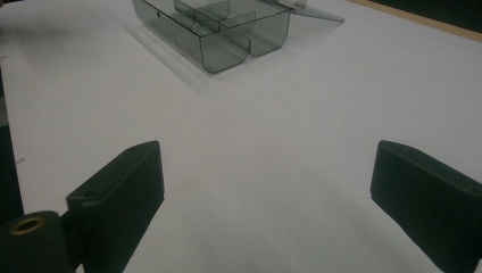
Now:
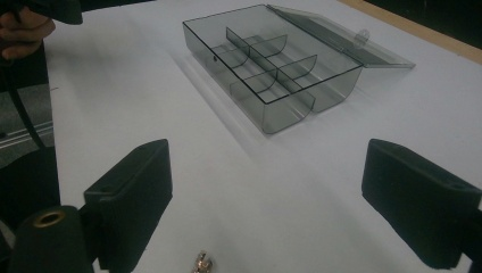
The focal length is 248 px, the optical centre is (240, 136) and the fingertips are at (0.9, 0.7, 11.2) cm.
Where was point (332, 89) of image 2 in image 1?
[267, 38]
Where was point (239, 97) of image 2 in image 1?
[187, 50]
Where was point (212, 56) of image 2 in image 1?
[156, 13]
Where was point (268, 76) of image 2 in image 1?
[212, 31]
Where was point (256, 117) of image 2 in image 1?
[198, 59]
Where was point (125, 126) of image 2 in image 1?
[79, 80]
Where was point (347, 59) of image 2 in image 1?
[277, 8]
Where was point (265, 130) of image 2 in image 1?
[207, 69]
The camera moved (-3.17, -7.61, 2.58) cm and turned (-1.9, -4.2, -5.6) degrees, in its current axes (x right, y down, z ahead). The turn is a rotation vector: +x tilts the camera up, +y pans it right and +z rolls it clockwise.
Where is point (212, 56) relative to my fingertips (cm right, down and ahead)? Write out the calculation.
Match in image 1: (156, 13)
Lens distortion: small
Without the rotation = (156, 13) rotated by (1.9, 4.2, 5.6) degrees = (187, -2)
Shift in y = -2 - 56 = -58 px
Pixels from centre = -2 - 136 = -138 px
Depth = (focal length * move down - pixels from centre * move ahead) / shift = (248 * (-7.61) - (-138) * 2.58) / (-58) = (-1887.28 - (-356.04)) / (-58) = -1531.24 / (-58) = 26.4 cm
Right of the camera = (x - centre x) * depth / focal length = (212 - 240) * 26.4 / 248 = -3.0 cm
Down from the camera = (y - centre y) * depth / focal length = (56 - 136) * 26.4 / 248 = -8.5 cm
From the fingertips = (right, down, depth) - fingertips = (-3.0, -8.5, 26.4) - (0.9, 0.7, 11.2) = (-3.9, -9.2, 15.2) cm
Would closing now pinch that exact spot? no
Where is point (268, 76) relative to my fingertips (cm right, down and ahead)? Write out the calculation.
Match in image 1: (212, 31)
Lens distortion: small
Without the rotation = (212, 31) rotated by (1.9, 4.2, 5.6) degrees = (241, 20)
Shift in y = 20 - 76 = -56 px
Pixels from centre = 20 - 136 = -116 px
Depth = (focal length * move down - pixels from centre * move ahead) / shift = (248 * (-7.61) - (-116) * 2.58) / (-56) = (-1887.28 - (-299.28)) / (-56) = -1588 / (-56) = 28.4 cm
Right of the camera = (x - centre x) * depth / focal length = (268 - 240) * 28.4 / 248 = 3.2 cm
Down from the camera = (y - centre y) * depth / focal length = (76 - 136) * 28.4 / 248 = -6.9 cm
From the fingertips = (right, down, depth) - fingertips = (3.2, -6.9, 28.4) - (0.9, 0.7, 11.2) = (2.3, -7.6, 17.2) cm
Would closing now pinch that exact spot? no
